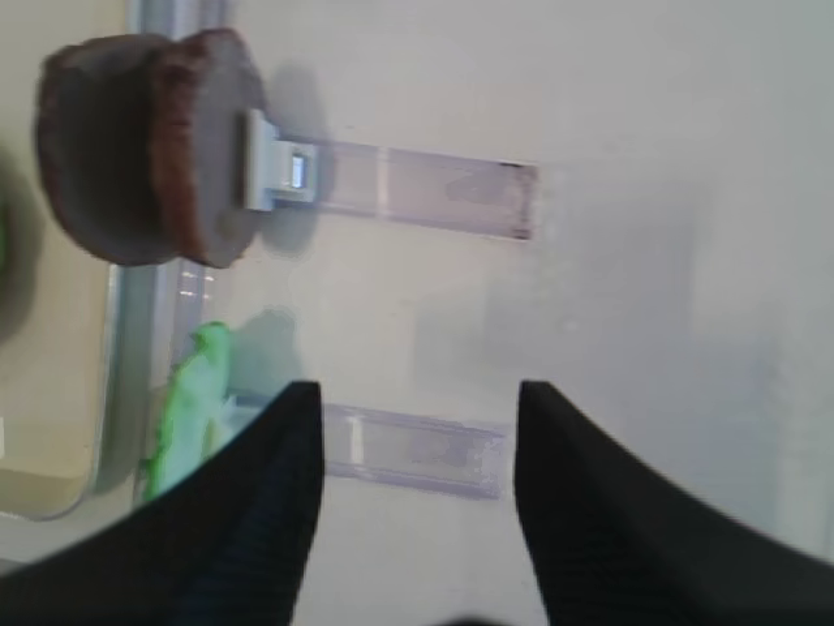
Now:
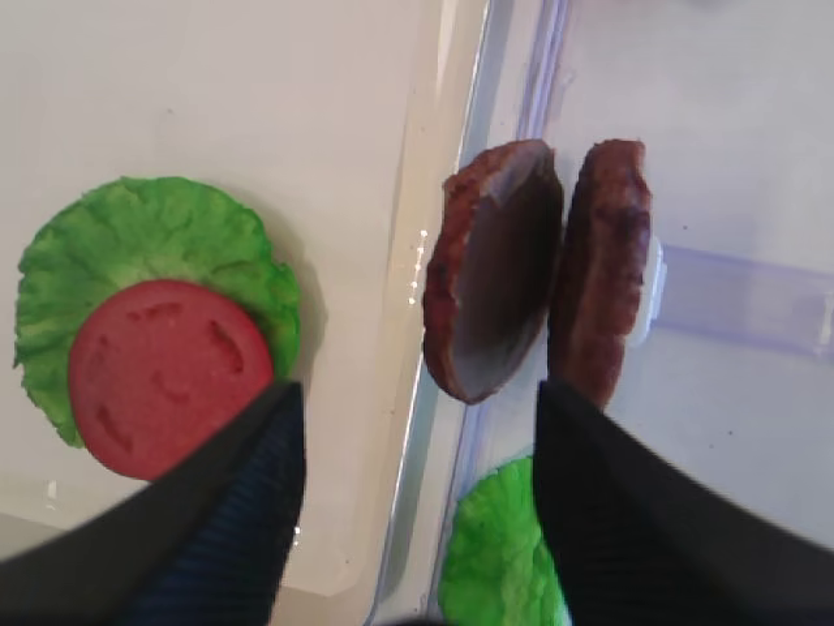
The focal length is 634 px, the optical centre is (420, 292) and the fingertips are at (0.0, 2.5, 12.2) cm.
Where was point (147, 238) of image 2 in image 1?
out of view
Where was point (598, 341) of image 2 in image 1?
[169, 182]
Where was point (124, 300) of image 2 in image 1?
out of view
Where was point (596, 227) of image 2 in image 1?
[155, 86]
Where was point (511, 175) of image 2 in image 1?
[110, 58]
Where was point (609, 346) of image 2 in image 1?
[177, 186]
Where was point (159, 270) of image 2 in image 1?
out of view
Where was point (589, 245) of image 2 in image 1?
[151, 101]
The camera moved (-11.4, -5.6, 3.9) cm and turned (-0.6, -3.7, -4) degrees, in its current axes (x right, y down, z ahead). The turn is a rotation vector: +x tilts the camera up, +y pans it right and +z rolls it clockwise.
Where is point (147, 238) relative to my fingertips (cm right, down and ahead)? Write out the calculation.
Same point in image 1: out of view, so can't triangulate
Depth by eye ≈ 25.8 cm
Right of the camera = (x − centre x) × depth ÷ focal length = (147 − 420) × 25.8 ÷ 634 = -11.1 cm
Down from the camera = (y − centre y) × depth ÷ focal length = (238 − 292) × 25.8 ÷ 634 = -2.2 cm
From the fingertips = (right, down, depth) − fingertips = (-11.1, -2.2, 25.8) − (0.0, 2.5, 12.2) = (-11.1, -4.7, 13.6) cm
Is that point where the fingertips would close? no
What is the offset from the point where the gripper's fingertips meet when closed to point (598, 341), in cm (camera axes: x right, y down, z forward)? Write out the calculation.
Same point in image 1: (169, 182)
Lens distortion: small
Corrected for the turn = (169, 182) rotated by (0.6, 3.7, 4) degrees = (223, 162)
Disparity in x = 223 − 598 = -375 px
Pixels from centre = 223 − 420 = -197 px
Depth = (focal length × move right − pixels from centre × move ahead) ÷ disparity = (634 × (-11.4) − (-197) × 3.9) ÷ (-375) = (-7227.6 − (-768.3)) ÷ (-375) = -6459.3 ÷ (-375) = 17.2 cm
Right of the camera = (x − centre x) × depth ÷ focal length = (598 − 420) × 17.2 ÷ 634 = 4.8 cm
Down from the camera = (y − centre y) × depth ÷ focal length = (341 − 292) × 17.2 ÷ 634 = 1.3 cm
From the fingertips = (right, down, depth) − fingertips = (4.8, 1.3, 17.2) − (0.0, 2.5, 12.2) = (4.8, -1.2, 5.0) cm
Is that point where the fingertips would close? no
